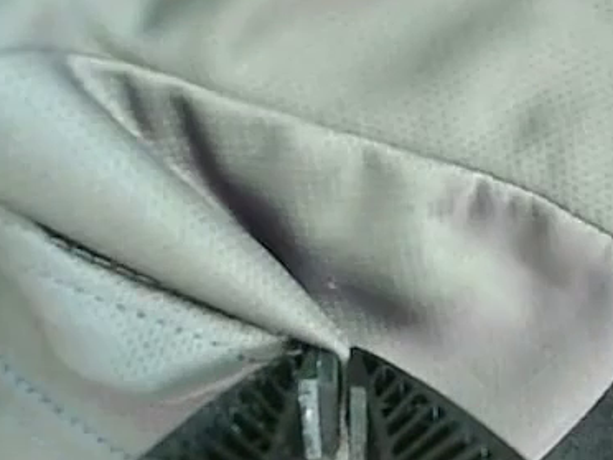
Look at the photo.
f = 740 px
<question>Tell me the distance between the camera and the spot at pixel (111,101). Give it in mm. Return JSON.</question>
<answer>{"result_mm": 129}</answer>
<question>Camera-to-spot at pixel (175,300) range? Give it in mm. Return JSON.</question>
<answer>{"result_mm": 132}</answer>
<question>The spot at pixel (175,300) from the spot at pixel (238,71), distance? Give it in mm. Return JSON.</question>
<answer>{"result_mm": 40}</answer>
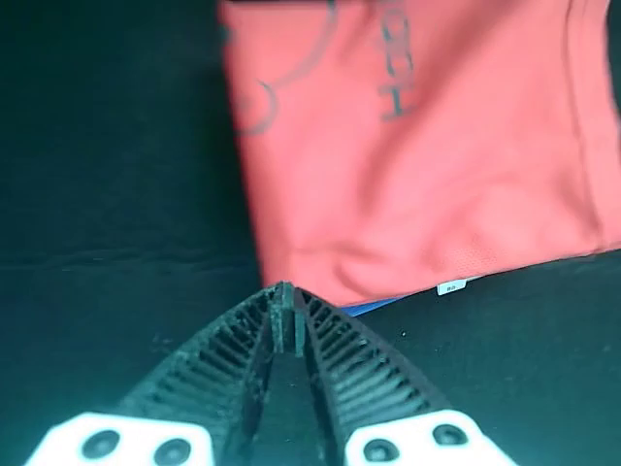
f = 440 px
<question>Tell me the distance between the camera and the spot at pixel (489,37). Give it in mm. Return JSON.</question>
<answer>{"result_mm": 203}</answer>
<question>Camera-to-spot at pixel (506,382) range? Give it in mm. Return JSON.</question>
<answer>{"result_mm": 285}</answer>
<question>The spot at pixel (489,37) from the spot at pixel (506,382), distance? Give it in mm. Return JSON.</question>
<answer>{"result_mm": 209}</answer>
